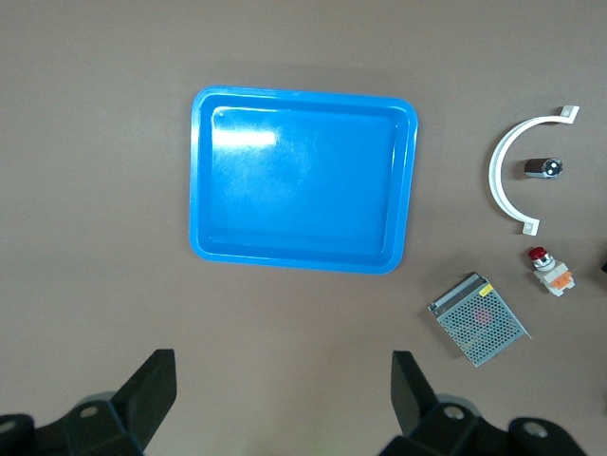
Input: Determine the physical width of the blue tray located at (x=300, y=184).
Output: 0.331 m
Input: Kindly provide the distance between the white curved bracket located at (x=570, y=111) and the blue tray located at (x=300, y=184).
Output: 0.410 m
